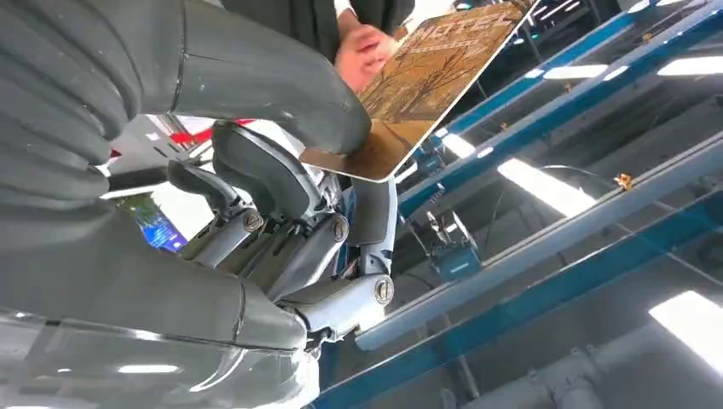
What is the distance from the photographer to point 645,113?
3.13 meters

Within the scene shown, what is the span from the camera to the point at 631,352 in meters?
1.73

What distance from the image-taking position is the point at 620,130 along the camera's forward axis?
10.416 ft

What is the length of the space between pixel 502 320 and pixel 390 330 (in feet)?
2.44

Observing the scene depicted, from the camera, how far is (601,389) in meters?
1.69

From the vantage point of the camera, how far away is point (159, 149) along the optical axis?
127.4cm

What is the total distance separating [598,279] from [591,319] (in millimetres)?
251

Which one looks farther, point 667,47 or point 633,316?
point 667,47

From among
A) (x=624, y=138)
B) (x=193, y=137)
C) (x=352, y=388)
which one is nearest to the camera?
(x=193, y=137)

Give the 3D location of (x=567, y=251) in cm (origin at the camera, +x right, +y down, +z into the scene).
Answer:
(132.2, 28.7, 236.1)

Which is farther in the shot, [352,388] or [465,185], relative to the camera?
[465,185]

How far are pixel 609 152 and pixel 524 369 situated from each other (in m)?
2.11

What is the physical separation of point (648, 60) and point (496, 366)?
324.5cm

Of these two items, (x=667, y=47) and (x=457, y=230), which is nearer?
(x=457, y=230)

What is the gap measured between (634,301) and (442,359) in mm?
1081

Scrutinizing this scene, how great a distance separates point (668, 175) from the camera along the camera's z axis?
2175mm

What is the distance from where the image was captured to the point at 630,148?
297.5 cm

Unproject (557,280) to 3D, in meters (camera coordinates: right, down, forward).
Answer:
(1.122, 0.423, 2.109)

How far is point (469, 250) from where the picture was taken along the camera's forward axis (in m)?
2.20

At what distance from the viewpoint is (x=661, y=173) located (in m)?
2.19

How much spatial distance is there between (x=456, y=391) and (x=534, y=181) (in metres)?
1.72

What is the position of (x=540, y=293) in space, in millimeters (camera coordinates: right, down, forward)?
(1032, 500, 2127)

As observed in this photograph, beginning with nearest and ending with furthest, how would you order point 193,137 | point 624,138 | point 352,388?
point 193,137 → point 352,388 → point 624,138
